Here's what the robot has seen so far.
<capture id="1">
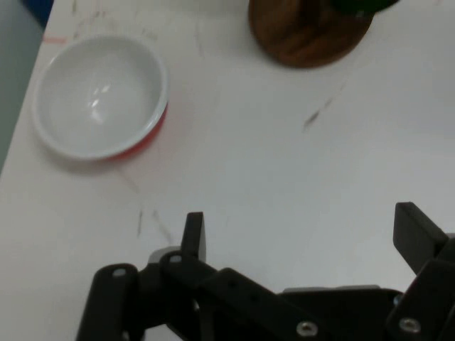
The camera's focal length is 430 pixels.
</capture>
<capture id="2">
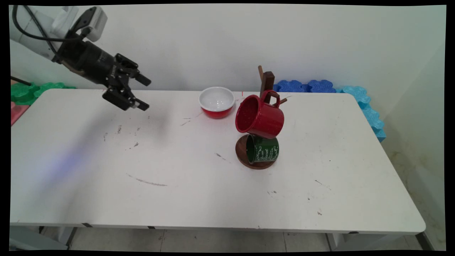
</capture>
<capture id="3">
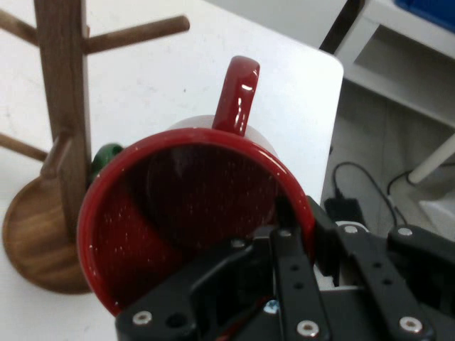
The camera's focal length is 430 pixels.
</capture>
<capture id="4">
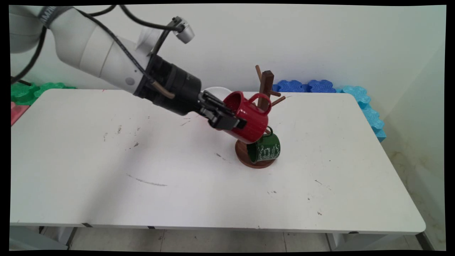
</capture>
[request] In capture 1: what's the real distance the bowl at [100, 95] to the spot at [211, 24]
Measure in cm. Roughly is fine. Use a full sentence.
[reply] The bowl at [100, 95] and the spot at [211, 24] sit about 16 cm from each other.
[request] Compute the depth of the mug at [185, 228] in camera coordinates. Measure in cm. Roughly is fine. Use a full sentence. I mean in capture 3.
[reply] From where the picture was taken, the mug at [185, 228] is about 24 cm away.
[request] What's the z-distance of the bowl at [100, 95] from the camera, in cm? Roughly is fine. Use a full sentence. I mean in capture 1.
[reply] Judging by eye, the bowl at [100, 95] is 50 cm from the camera.
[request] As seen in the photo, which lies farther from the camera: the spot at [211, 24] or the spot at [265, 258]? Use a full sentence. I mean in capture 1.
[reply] Between the spot at [265, 258] and the spot at [211, 24], the one that lies farther from the camera is the spot at [211, 24].
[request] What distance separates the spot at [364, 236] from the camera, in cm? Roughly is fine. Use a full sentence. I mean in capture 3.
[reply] The camera sees the spot at [364, 236] at a depth of 14 cm.
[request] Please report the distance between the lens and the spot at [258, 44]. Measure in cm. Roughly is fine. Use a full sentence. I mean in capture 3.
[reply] The spot at [258, 44] has a depth from the camera of 68 cm.
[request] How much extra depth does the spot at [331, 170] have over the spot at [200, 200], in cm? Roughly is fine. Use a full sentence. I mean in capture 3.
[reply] The depth of the spot at [331, 170] exceeds that of the spot at [200, 200] by 107 cm.
